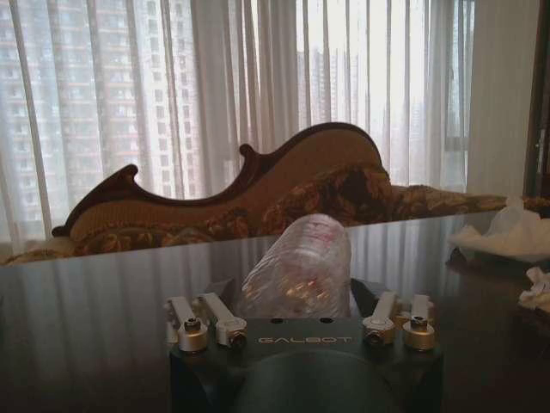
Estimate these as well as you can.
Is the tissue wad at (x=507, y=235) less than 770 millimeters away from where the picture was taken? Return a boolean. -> true
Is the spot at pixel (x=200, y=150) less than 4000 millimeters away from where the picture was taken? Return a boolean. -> true
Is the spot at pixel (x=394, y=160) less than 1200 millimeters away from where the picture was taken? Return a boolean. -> false
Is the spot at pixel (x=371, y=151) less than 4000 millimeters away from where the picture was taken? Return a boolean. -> true
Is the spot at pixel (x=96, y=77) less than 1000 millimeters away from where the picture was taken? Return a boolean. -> false
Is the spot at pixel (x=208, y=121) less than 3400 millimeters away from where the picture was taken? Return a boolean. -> true
